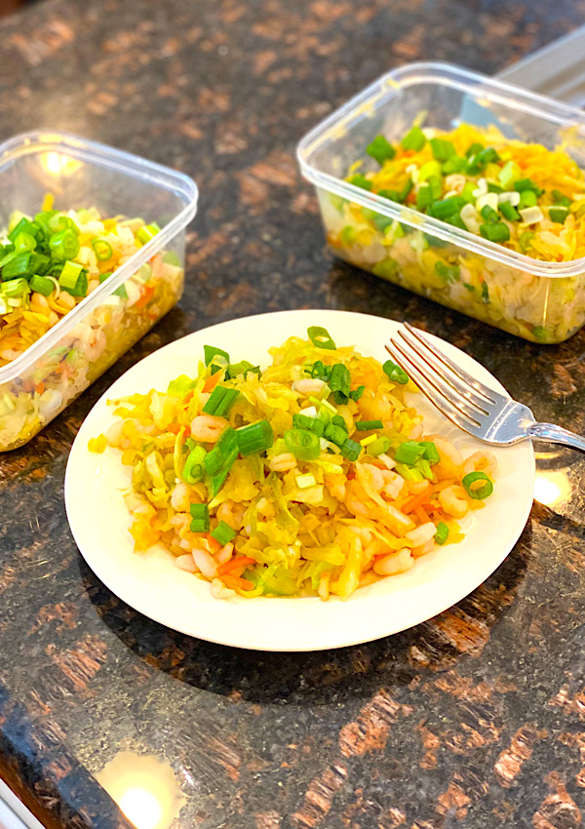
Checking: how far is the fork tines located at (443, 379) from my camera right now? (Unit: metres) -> 0.664 m
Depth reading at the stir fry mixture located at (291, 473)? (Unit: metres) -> 0.608 m
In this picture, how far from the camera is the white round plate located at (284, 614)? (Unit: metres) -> 0.584 m
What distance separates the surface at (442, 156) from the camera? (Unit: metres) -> 0.785 m
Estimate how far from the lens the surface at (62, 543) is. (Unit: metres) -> 0.657 m
